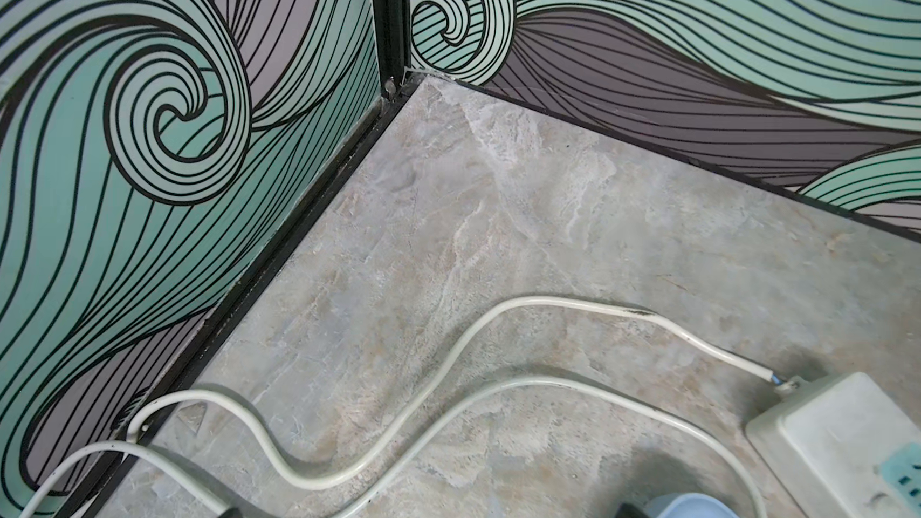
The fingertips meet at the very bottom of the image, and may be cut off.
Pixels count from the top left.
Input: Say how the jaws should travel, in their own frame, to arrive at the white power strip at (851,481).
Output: right: 9.5 in, down: 3.4 in, forward: 3.2 in
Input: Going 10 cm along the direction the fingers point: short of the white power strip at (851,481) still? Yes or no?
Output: no
